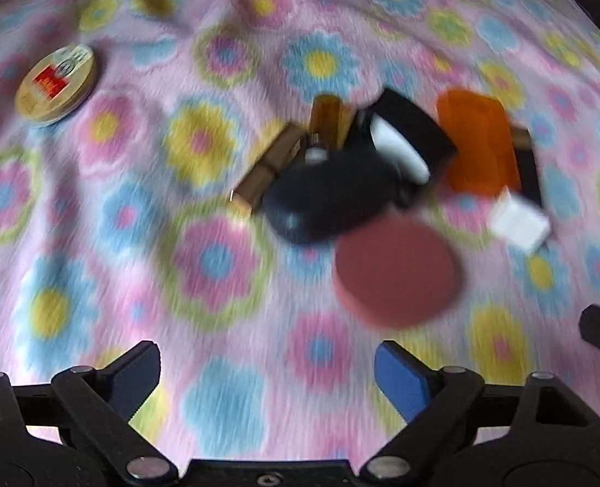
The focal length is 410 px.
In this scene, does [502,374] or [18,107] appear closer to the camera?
[502,374]

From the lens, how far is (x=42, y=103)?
245 mm

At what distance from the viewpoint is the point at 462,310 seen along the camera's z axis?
0.234 metres

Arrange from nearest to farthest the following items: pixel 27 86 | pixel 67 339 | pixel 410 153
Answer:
1. pixel 67 339
2. pixel 410 153
3. pixel 27 86

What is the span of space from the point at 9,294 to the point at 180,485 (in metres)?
0.216

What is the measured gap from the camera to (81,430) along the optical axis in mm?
67

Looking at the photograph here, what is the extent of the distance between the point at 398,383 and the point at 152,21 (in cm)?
32.6

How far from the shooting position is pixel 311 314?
0.224m

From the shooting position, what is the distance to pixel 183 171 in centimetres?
25.3

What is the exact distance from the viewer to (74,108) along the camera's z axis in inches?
10.10

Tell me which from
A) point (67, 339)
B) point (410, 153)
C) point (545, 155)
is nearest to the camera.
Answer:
point (67, 339)

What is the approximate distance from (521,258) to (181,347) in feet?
0.780

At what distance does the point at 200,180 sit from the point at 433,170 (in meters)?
0.144

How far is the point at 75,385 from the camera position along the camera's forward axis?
0.083 metres

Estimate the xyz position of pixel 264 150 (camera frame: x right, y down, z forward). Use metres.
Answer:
(-0.022, -0.059, 0.254)

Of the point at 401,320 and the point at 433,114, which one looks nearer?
the point at 401,320

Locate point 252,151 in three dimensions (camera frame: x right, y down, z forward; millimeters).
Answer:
(-32, -62, 268)

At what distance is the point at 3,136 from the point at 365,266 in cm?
28.0

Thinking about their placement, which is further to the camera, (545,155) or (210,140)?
(545,155)

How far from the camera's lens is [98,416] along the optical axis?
0.071 metres

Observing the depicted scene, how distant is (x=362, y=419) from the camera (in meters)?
0.194

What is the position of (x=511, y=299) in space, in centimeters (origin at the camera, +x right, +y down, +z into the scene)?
(14.2, 3.6, 24.5)

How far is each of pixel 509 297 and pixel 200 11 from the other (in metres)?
0.327
